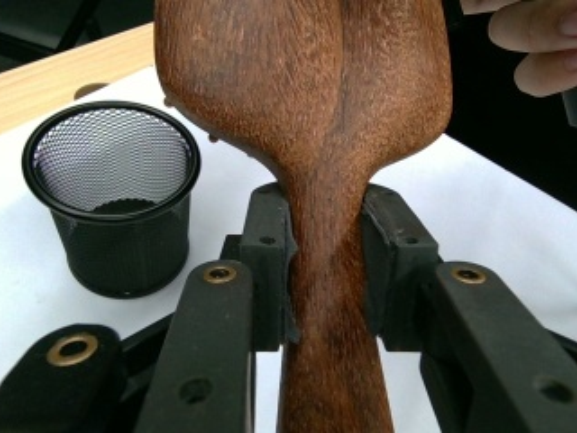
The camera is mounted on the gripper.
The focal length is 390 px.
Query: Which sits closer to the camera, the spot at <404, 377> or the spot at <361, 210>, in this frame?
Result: spot at <361, 210>
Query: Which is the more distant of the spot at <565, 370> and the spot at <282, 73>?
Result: spot at <282, 73>
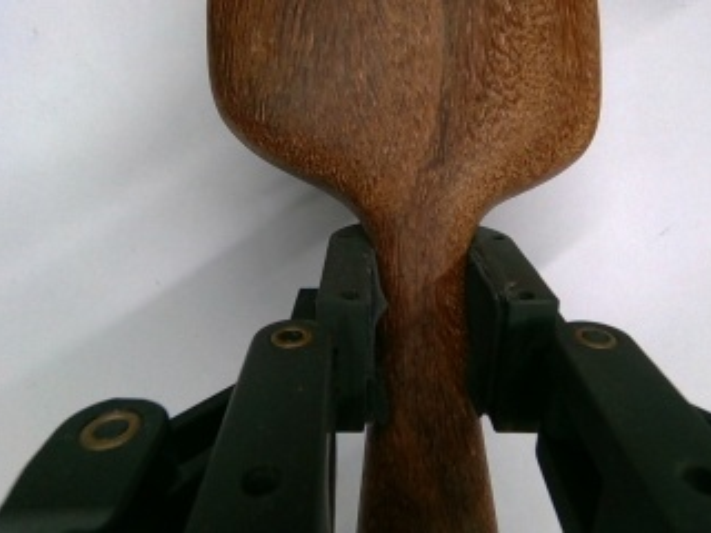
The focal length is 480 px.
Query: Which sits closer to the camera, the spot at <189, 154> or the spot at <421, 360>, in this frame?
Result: spot at <421, 360>
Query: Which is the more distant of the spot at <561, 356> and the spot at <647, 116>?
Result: spot at <647, 116>
